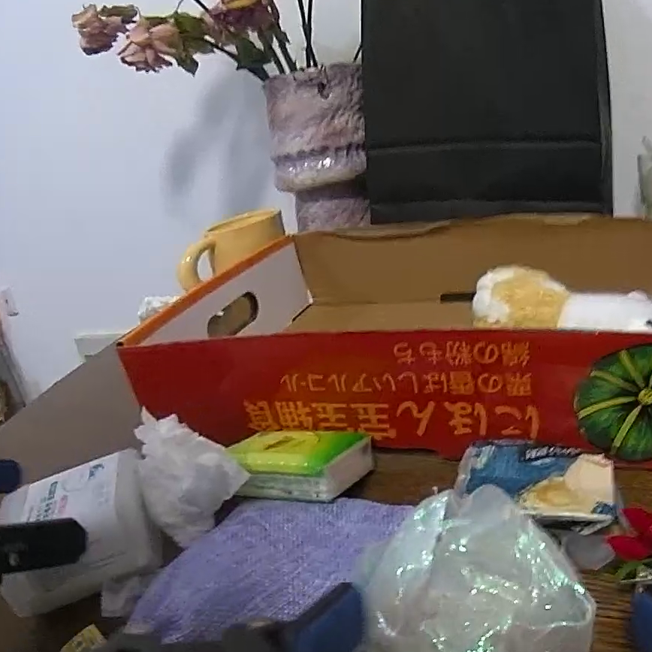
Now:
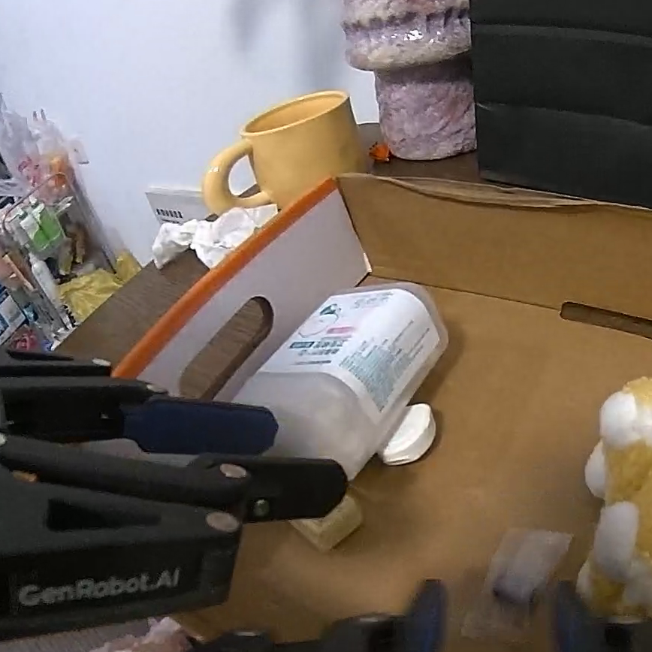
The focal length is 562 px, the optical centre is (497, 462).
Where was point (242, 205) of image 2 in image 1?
hidden
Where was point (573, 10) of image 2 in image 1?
[430, 132]
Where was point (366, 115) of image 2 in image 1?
hidden
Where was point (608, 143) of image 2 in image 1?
[459, 217]
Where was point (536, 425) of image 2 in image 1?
hidden
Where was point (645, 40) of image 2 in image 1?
[475, 144]
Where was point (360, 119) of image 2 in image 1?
hidden
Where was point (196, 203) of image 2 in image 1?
hidden
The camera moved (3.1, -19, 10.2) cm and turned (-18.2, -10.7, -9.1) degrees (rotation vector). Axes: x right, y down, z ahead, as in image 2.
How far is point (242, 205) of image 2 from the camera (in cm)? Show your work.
Same point in image 1: hidden, so can't triangulate
Depth ~ 38.9 cm
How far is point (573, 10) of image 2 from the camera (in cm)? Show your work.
Same point in image 1: (430, 132)
Lens distortion: too large to triangulate
Depth ~ 26.8 cm
